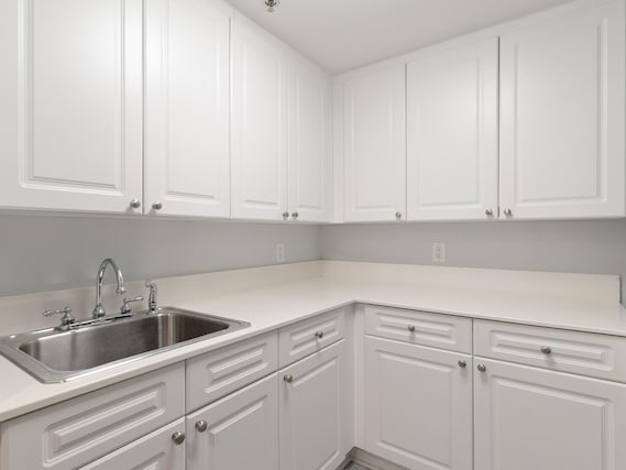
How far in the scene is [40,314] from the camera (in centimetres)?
124

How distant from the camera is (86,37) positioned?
1.09 metres

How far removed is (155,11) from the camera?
128 centimetres

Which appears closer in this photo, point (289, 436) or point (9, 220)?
point (9, 220)

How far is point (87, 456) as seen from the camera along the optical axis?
811 mm

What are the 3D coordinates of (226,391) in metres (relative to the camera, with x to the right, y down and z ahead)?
(-0.29, 0.51, 1.15)

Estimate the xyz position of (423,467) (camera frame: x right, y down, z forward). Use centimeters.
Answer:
(51, 109, 168)

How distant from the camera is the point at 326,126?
7.61 ft

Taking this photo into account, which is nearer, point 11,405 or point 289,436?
point 11,405

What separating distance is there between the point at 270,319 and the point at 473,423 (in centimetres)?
100

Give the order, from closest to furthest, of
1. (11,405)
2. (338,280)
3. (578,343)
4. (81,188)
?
(11,405) → (81,188) → (578,343) → (338,280)

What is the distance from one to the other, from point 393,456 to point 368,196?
141 centimetres

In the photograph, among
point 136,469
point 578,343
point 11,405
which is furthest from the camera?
point 578,343

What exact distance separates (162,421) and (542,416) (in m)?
1.41

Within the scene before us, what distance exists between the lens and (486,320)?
154cm

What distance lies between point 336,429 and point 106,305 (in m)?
1.20

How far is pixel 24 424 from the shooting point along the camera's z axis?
2.33 ft

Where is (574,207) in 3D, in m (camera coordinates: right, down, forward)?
(1.19, -0.13, 1.66)

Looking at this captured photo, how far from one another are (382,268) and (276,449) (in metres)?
1.41

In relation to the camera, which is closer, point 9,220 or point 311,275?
point 9,220

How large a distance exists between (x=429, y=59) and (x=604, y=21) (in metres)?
0.75

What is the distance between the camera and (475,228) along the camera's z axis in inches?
86.0

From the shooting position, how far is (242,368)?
122cm
